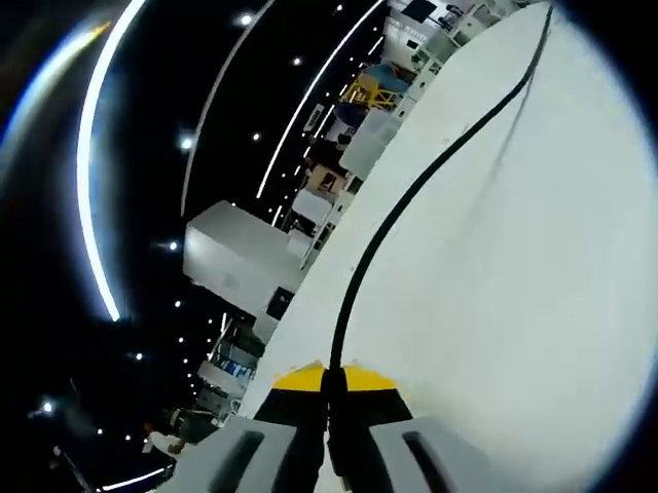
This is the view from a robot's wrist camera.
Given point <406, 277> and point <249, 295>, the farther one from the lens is point <249, 295>.
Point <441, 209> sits 18.0 cm from the camera.
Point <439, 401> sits 8.5 cm from the camera.
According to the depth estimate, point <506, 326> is 7.3 cm from the camera.
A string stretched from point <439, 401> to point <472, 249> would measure 9.5 cm.
